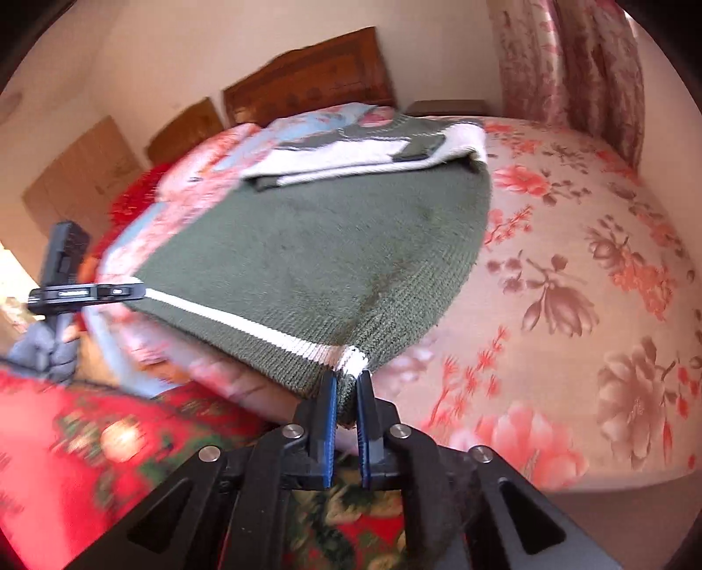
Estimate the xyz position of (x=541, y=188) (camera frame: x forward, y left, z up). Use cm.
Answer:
(21.7, -21.3, 12.8)

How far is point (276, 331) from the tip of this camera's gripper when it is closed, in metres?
0.048

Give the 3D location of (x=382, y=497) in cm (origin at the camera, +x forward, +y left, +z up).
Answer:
(10.6, -1.7, -9.3)

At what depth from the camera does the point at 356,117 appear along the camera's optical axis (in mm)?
1217

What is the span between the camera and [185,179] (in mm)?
1157

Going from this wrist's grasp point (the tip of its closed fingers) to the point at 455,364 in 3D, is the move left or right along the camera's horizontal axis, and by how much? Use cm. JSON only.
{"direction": "right", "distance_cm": 6.1}

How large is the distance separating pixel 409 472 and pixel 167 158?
3.817 m

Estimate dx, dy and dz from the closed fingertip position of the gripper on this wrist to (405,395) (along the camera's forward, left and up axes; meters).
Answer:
(0.011, -0.031, -0.013)

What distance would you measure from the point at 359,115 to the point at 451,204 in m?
1.437

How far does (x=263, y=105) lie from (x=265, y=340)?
2284 mm

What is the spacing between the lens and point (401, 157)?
26.7 centimetres

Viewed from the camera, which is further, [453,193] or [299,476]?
[453,193]

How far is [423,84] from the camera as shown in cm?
123.7

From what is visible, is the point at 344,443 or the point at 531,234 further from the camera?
the point at 531,234

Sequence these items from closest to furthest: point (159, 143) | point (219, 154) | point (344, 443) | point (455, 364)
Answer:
point (344, 443)
point (455, 364)
point (219, 154)
point (159, 143)

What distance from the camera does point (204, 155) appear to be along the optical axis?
1.147 meters

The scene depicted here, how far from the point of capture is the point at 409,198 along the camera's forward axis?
0.217 m

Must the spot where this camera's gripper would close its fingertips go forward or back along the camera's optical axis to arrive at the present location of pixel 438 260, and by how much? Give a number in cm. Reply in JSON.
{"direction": "forward", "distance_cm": 2.3}

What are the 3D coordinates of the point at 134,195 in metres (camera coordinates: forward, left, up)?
(1.816, 2.015, 1.047)

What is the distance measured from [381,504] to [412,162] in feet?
0.992

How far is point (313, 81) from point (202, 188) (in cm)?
148.3

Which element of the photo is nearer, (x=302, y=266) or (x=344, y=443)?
(x=344, y=443)

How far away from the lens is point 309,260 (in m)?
0.191

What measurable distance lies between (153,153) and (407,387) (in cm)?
409.6

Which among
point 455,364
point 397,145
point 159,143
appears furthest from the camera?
point 159,143

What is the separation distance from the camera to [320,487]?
61mm

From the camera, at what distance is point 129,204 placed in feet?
5.868
